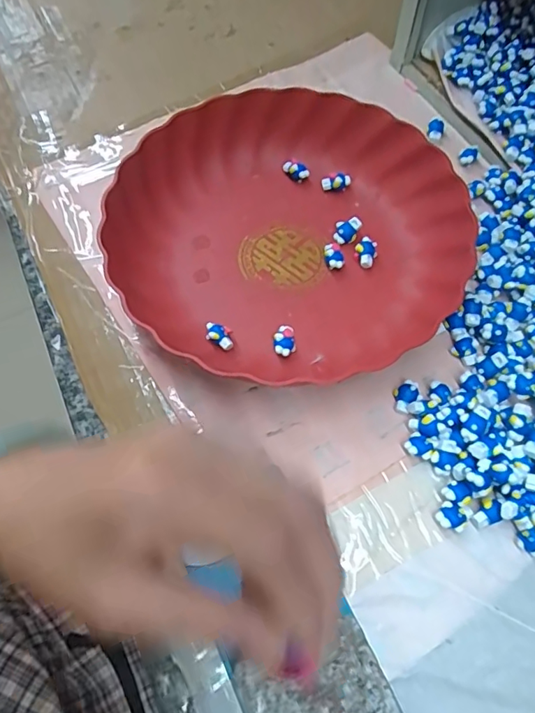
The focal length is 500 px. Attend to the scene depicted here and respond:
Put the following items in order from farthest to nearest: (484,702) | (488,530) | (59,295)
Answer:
(59,295) → (488,530) → (484,702)

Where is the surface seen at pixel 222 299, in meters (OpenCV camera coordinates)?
(-0.033, -0.041, 0.363)

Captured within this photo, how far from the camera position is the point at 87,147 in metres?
0.438

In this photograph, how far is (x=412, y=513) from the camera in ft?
0.978

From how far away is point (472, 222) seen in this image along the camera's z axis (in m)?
0.336

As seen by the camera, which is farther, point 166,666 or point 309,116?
point 309,116

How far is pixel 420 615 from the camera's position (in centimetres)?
27.4

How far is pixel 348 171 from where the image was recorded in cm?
41.6

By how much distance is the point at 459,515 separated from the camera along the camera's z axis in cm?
28.8

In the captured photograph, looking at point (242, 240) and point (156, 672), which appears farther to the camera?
point (242, 240)

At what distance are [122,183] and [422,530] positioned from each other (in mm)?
304

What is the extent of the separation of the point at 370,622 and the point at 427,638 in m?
0.031

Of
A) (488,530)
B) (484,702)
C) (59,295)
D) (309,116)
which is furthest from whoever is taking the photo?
(309,116)

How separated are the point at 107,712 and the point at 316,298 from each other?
0.291 metres

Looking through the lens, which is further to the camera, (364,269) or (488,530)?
(364,269)

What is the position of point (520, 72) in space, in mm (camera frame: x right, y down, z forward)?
(213, -240, 422)

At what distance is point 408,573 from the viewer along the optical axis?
0.282 m

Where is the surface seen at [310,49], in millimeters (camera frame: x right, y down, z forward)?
(44, -313, 512)

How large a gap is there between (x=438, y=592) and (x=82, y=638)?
22.0 cm

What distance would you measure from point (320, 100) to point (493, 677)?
0.405 metres

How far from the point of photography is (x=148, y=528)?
150 mm

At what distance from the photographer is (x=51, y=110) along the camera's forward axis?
1.496ft

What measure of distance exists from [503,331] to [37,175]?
384 mm
